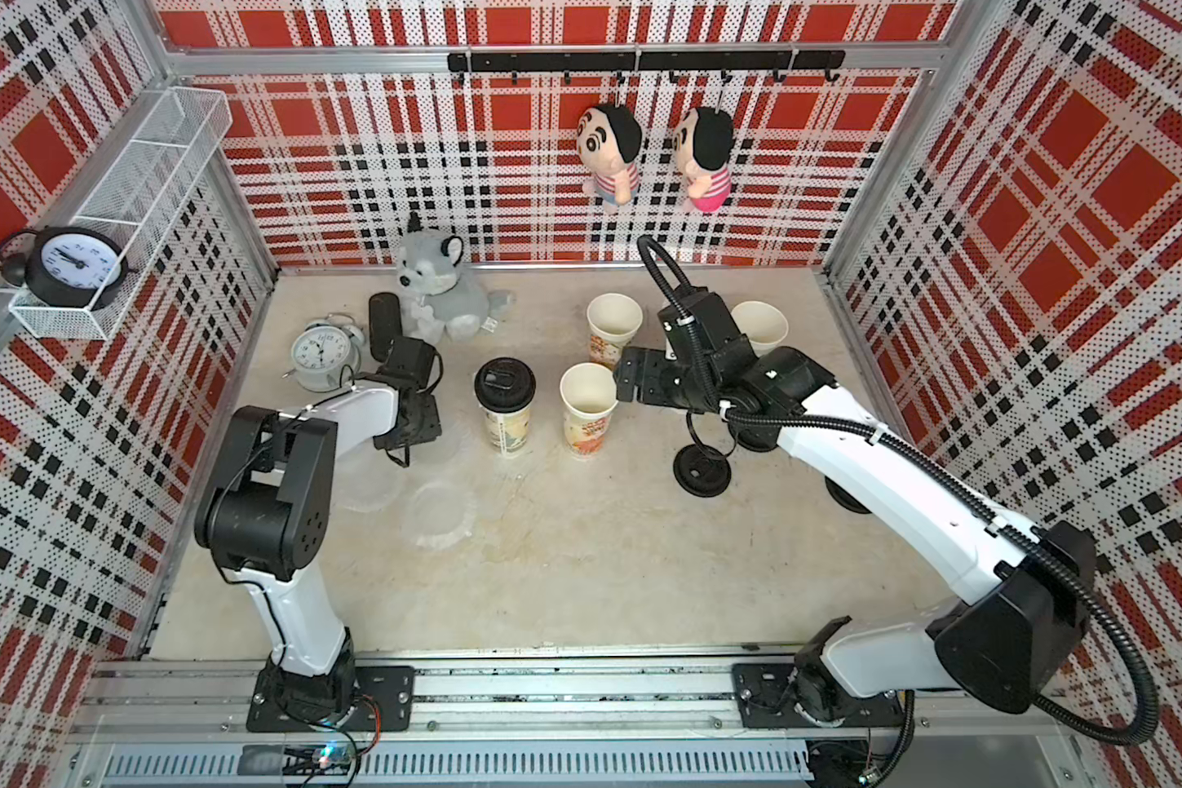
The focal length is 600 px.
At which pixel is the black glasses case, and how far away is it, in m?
(383, 307), 1.150 m
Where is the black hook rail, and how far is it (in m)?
(778, 61), 0.904 m
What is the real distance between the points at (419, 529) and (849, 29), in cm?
99.2
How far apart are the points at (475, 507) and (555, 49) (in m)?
0.715
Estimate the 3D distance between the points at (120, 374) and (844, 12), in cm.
116.8
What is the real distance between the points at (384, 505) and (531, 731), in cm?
36.5
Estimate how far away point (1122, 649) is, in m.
0.370
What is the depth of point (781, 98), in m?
0.997
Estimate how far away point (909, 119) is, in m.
0.994
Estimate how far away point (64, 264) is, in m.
0.645
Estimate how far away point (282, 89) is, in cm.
96.7
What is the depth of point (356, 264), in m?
1.281
